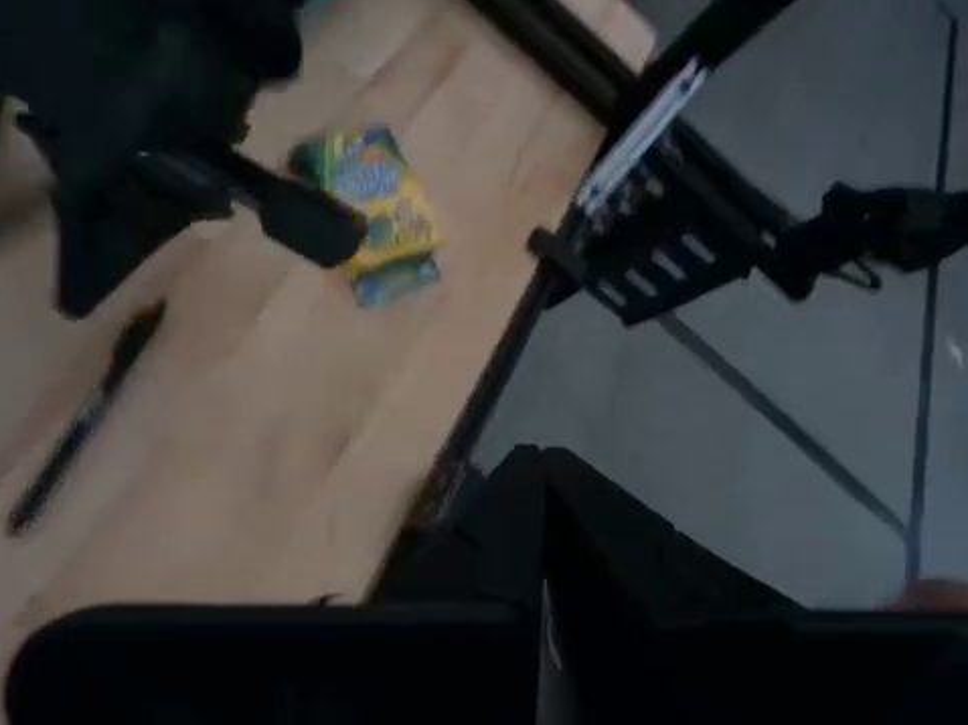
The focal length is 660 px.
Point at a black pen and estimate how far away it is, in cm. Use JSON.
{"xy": [132, 341], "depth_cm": 37.3}
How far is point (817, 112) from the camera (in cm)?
274.0
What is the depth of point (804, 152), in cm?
258.8
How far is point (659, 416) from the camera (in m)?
1.813
